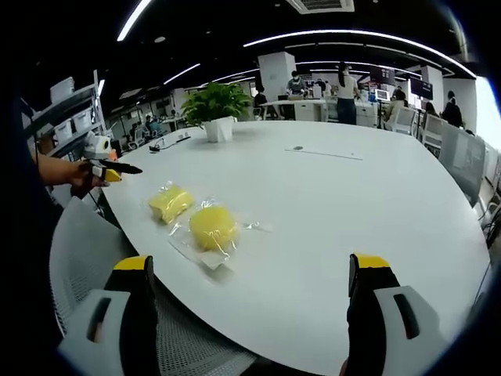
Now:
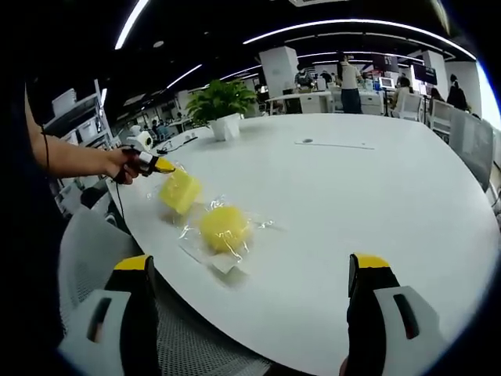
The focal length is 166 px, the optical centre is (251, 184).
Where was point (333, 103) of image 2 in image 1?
[327, 112]
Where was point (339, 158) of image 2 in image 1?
[327, 167]
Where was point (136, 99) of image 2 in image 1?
[132, 94]
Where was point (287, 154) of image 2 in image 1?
[277, 160]
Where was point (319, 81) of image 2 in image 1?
[315, 89]
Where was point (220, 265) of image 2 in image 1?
[208, 262]
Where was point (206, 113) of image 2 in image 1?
[201, 114]
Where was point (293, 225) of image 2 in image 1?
[279, 228]
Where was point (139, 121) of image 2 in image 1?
[133, 116]
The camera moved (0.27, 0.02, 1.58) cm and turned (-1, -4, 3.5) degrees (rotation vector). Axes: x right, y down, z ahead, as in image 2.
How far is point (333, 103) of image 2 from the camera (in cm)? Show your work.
Same point in image 1: (327, 112)
Lens distortion: too large to triangulate
Depth by eye: about 254.8 cm
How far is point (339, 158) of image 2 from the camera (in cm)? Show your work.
Same point in image 1: (327, 167)
Lens distortion: too large to triangulate
Depth by eye: about 41.4 cm
